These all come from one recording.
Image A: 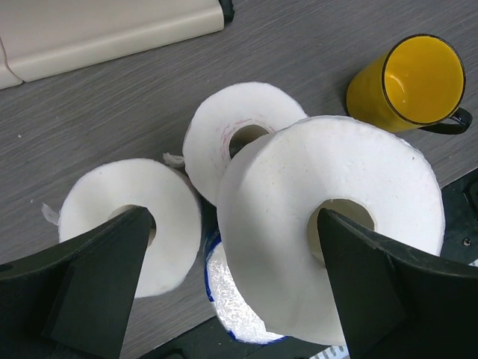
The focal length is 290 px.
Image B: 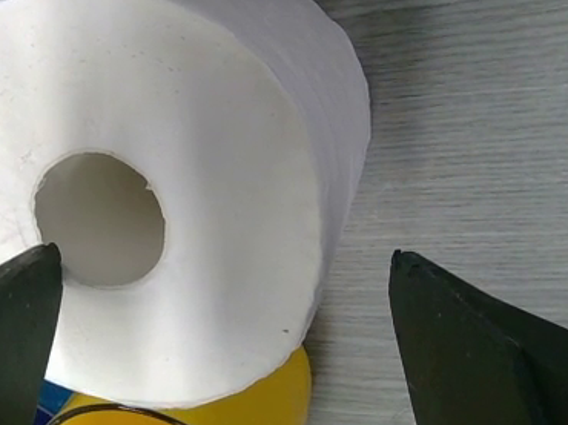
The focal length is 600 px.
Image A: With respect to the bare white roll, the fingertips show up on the left side of the frame.
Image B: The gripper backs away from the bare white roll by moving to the right.
